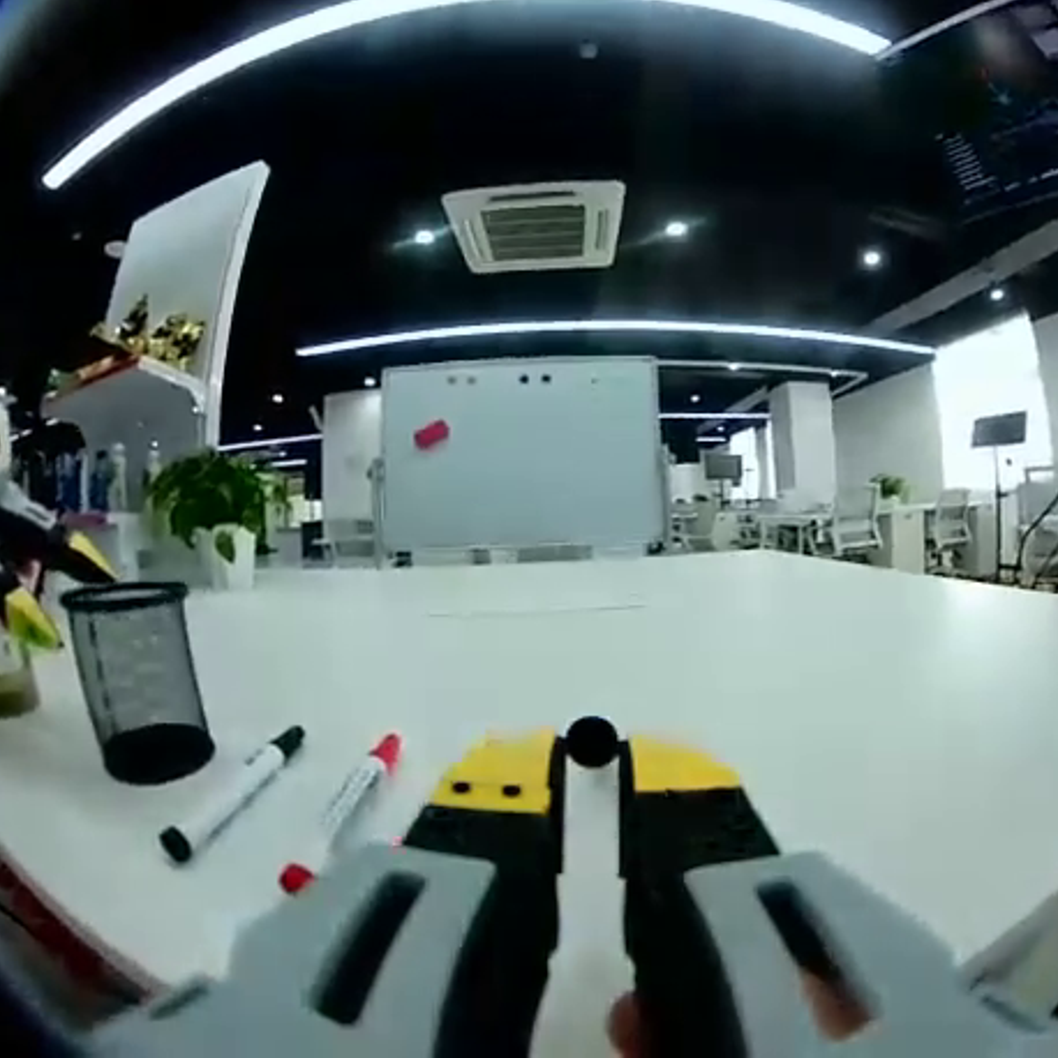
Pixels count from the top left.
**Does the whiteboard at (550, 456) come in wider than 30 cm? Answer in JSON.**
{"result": true}

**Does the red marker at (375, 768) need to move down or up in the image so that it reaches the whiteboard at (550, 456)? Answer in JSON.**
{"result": "up"}

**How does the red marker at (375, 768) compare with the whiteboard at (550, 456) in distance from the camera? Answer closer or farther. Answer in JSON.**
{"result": "closer"}

